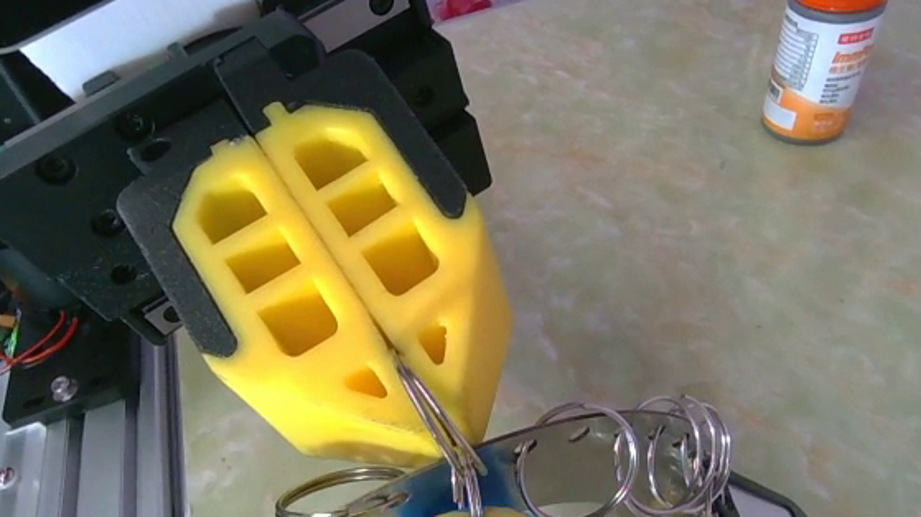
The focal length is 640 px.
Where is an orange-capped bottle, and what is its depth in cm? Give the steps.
Pixel: (824, 22)
Opposite edges: (781, 25), (869, 54)
Apparent size = √((869 - 781)² + (54 - 25)²) = 93 px
Real size ≈ 5.2 cm
Distance from the camera = focal length · real size / apparent size = 640 · 5.2 / 93 = 35.8 cm
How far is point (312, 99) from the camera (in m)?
0.12
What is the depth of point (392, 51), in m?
0.15
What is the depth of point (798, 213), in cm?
37.8
